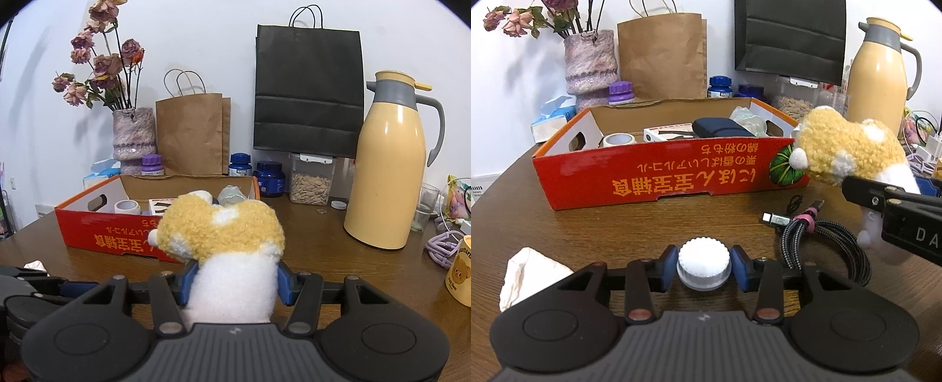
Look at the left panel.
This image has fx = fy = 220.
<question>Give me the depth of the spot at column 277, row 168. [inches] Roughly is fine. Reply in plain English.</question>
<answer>The spot at column 277, row 168 is at a depth of 22 in.</answer>
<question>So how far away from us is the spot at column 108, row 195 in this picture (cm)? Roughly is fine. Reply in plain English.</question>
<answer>From where the picture was taken, the spot at column 108, row 195 is about 42 cm away.</answer>
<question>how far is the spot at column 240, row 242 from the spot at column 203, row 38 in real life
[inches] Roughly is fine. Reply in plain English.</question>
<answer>The real-world distance between the spot at column 203, row 38 and the spot at column 240, row 242 is approximately 26 in.</answer>
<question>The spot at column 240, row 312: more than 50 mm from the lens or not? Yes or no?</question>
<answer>yes</answer>
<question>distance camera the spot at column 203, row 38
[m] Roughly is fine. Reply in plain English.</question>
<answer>The spot at column 203, row 38 sits 0.49 m from the camera.</answer>
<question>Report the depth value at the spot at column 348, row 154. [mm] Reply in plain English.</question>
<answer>The spot at column 348, row 154 lies at roughly 437 mm from the camera.</answer>
